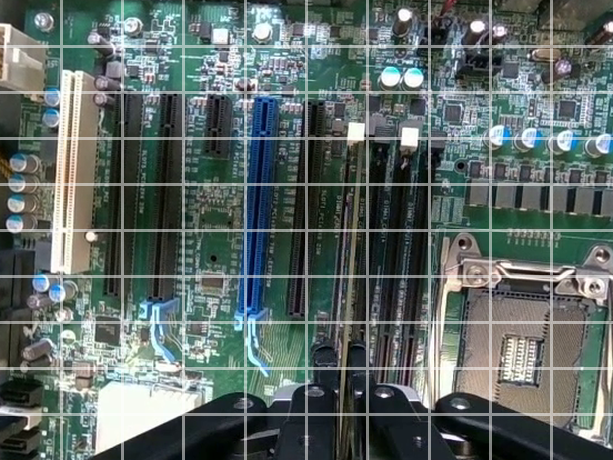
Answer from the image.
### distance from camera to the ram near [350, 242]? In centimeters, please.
18.4

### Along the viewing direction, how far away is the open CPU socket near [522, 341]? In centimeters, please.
18.2

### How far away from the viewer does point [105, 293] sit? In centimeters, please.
18.8

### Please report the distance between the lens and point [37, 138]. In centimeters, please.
19.7

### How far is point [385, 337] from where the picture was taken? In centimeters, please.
18.5

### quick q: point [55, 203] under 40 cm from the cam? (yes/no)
yes

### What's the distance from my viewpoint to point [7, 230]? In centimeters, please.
19.8

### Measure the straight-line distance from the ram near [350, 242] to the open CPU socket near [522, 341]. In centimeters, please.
8.3

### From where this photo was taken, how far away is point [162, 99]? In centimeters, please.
18.4

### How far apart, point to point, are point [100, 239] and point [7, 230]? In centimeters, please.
4.8

